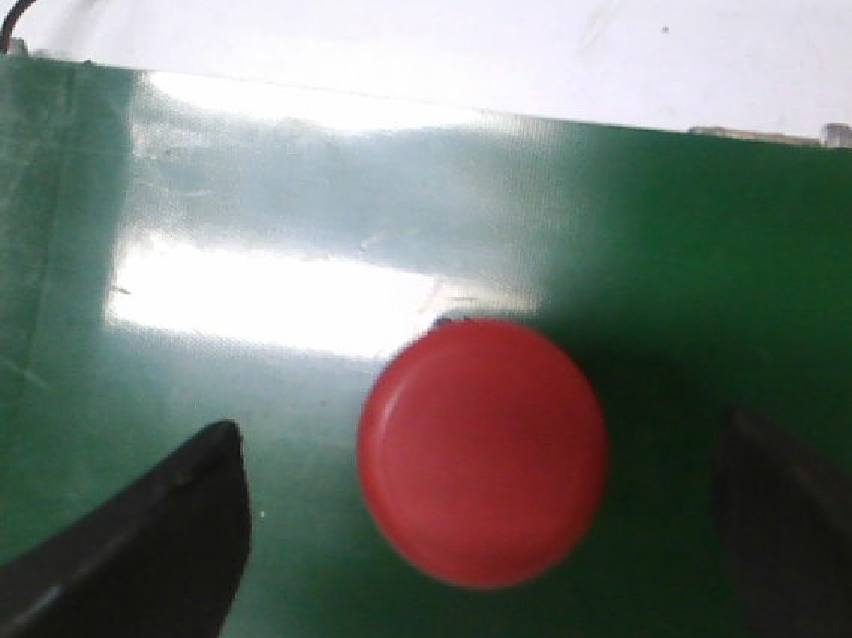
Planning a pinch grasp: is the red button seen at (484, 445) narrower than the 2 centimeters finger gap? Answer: nope
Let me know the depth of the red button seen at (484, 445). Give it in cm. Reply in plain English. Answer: Depth: 11.4 centimeters.
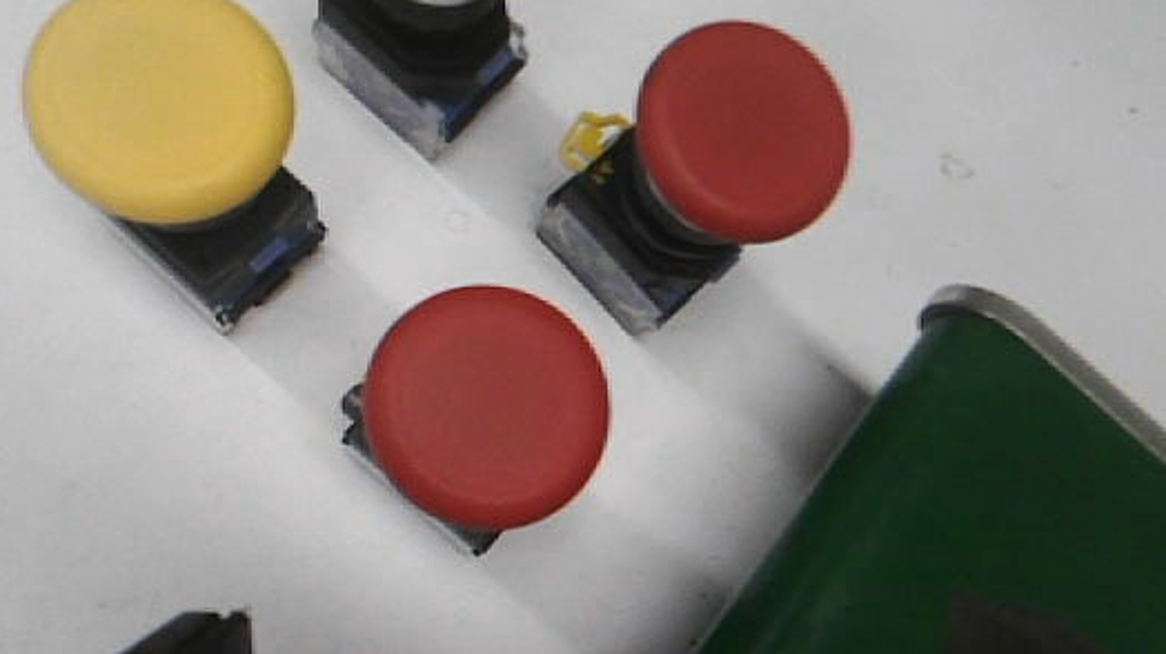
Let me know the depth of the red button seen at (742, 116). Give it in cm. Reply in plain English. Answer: Depth: 18.4 centimeters.
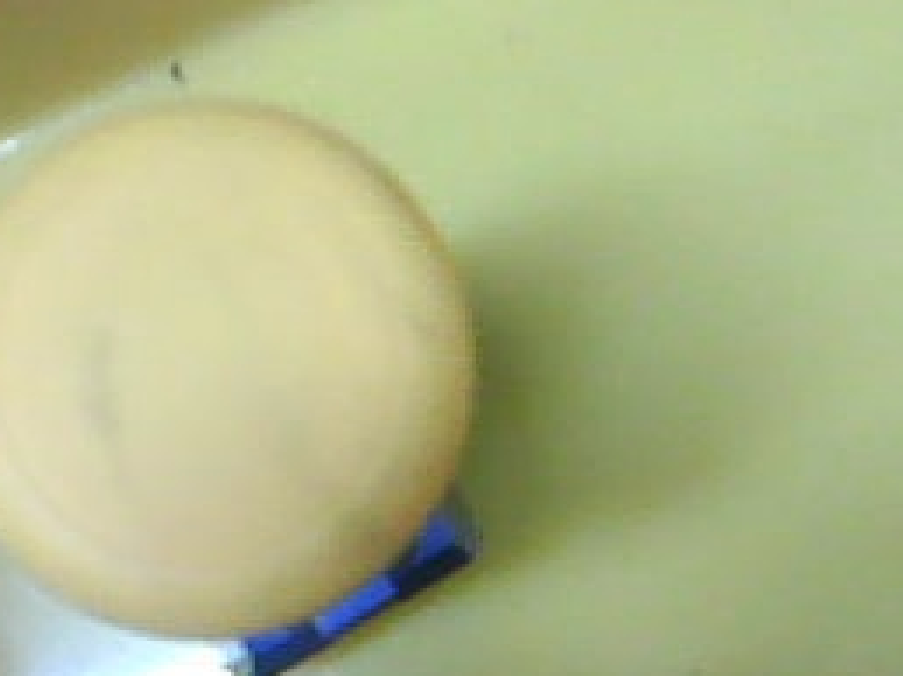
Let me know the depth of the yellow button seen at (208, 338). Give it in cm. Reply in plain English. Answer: Depth: 11.8 centimeters.
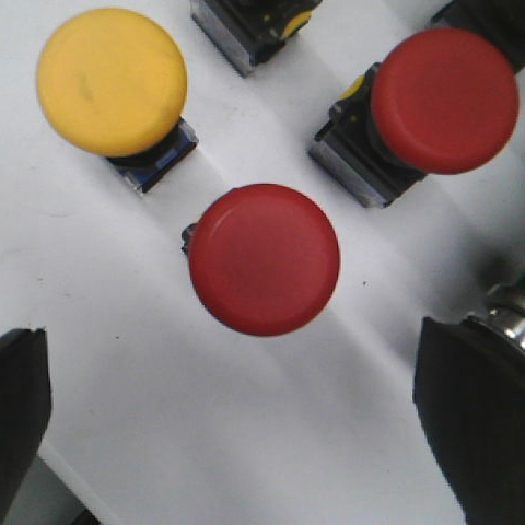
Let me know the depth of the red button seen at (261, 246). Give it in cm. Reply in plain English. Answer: Depth: 13.3 centimeters.
